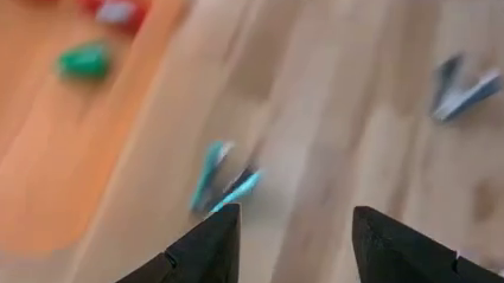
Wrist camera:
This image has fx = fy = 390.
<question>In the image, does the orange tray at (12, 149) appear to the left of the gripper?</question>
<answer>yes</answer>
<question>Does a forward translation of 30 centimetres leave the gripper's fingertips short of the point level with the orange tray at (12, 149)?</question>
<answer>no</answer>
